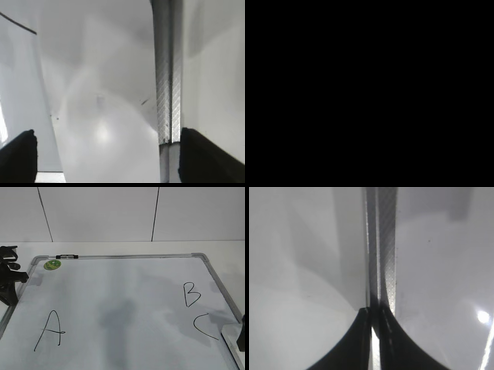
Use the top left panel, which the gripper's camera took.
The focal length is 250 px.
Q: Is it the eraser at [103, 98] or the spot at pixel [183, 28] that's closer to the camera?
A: Looking at the eraser at [103, 98] and the spot at pixel [183, 28], what sits nearer the lens is the eraser at [103, 98].
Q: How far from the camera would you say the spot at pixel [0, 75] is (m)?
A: The z-distance from the camera to the spot at pixel [0, 75] is 0.169 meters.
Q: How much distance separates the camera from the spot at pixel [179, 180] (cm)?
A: The spot at pixel [179, 180] is at a depth of 18.0 centimeters.
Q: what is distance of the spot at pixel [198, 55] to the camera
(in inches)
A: The spot at pixel [198, 55] sits 6.5 inches from the camera.
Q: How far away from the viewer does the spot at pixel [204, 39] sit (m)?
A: Measured from the camera, the spot at pixel [204, 39] is 0.162 meters away.
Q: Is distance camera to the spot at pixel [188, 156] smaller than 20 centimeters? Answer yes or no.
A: Yes.
